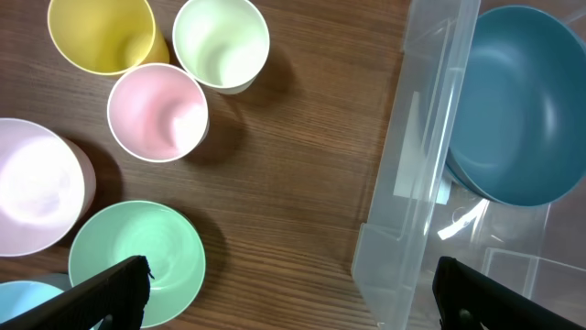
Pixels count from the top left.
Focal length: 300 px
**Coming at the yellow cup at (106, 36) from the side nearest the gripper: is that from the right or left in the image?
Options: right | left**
right

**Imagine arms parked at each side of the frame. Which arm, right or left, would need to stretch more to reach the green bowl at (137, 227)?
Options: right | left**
right

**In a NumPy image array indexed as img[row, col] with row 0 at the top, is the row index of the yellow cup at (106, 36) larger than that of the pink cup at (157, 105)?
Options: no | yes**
no

